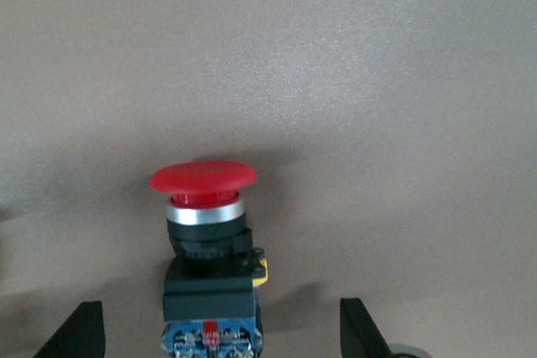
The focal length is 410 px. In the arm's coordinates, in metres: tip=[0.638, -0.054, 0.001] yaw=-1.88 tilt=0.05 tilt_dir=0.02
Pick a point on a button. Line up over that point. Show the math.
Button: at (208, 253)
Where the gripper would land: (221, 307)
Error right in the picture ~ -0.003 m
Error up in the picture ~ 0.026 m
Picture right, in the arm's axes = (cos(yaw), sin(yaw)) = (cos(-1.88), sin(-1.88)) = (-0.304, -0.953)
Picture up, in the arm's axes = (-sin(yaw), cos(yaw)) = (0.953, -0.304)
Move = error right * picture right + error up * picture up = -0.003 * (-0.304, -0.953) + 0.026 * (0.953, -0.304) = (0.026, -0.005) m
Goal = tip + move = (0.638, -0.054) + (0.026, -0.005) = (0.664, -0.059) m
Distance to move = sqrt(0.026**2 + (-0.005)**2) = 0.026 m
Lined up before moving (within 0.02 m)? 0.026 >= 0.02, so no
